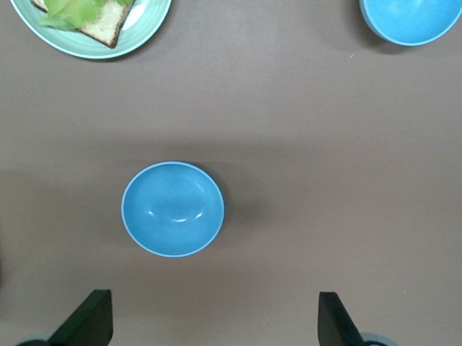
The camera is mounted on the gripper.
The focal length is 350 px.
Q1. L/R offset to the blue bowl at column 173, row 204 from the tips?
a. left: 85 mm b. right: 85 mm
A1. a. left: 85 mm

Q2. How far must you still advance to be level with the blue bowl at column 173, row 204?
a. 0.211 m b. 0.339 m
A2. b. 0.339 m

